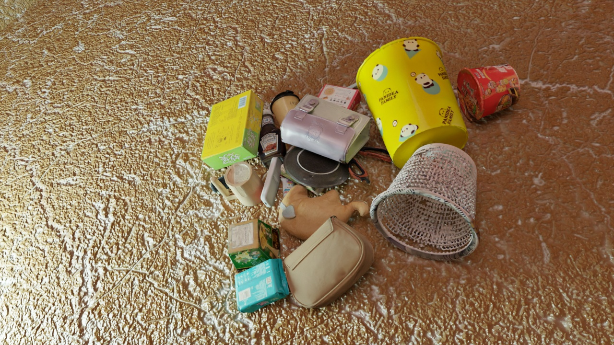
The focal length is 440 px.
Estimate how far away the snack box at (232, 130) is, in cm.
129.9
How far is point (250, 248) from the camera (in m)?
1.022
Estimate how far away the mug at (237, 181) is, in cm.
118.3
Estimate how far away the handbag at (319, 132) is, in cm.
114.7
